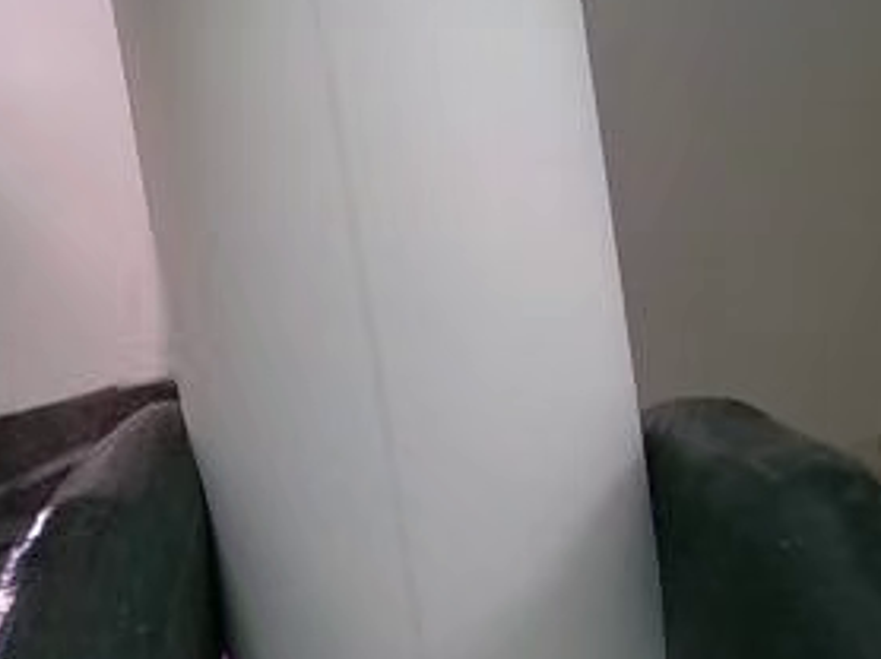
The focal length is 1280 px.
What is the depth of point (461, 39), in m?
0.078
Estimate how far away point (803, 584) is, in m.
0.068
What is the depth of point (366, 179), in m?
0.078
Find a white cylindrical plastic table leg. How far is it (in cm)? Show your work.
Pixel: (369, 353)
Edges: (184, 413), (629, 348)
Apparent span = sqrt((629 - 184)^2 + (413 - 348)^2) = 450 px
Actual span: about 3.0 cm
Depth = focal length * actual span / apparent span = 1280 * 3.0 / 450 = 8.5 cm
